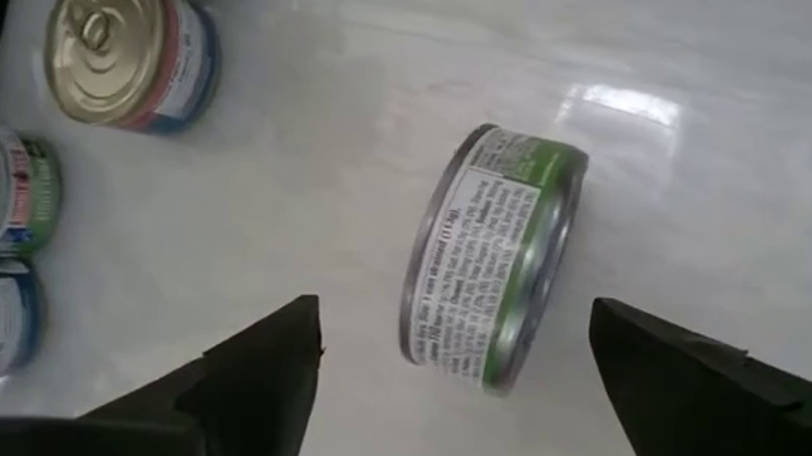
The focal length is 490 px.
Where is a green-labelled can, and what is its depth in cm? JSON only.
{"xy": [495, 261], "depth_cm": 13.1}
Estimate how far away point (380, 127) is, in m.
0.232
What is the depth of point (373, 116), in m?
0.234
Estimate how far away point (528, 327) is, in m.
0.138
